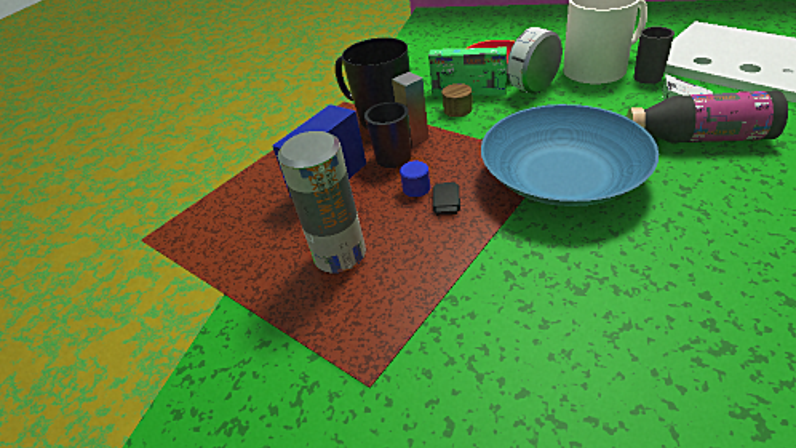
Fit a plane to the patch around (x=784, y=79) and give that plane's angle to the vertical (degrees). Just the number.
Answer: 89
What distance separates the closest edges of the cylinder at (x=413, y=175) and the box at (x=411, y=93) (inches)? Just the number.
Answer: 2.8
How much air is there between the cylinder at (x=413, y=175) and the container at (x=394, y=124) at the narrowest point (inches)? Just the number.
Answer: 1.3
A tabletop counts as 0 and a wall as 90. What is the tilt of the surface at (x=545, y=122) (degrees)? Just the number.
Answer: 46
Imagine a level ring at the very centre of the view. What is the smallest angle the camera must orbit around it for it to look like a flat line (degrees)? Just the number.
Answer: 41
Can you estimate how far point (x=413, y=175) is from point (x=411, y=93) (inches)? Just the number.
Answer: 4.5
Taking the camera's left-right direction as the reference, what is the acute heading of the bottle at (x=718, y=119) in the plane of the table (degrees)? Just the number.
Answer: 7
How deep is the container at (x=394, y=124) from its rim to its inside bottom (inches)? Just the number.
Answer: 2.4
